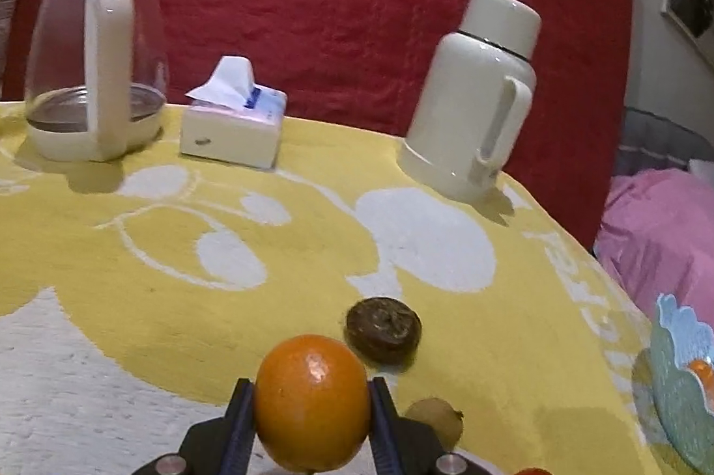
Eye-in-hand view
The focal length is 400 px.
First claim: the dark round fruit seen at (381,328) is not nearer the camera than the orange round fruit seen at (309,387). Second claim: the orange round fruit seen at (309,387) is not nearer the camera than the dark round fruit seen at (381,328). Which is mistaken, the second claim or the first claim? the second claim
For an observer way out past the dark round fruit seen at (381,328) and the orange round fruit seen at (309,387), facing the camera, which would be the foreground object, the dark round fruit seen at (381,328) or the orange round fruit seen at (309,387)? the dark round fruit
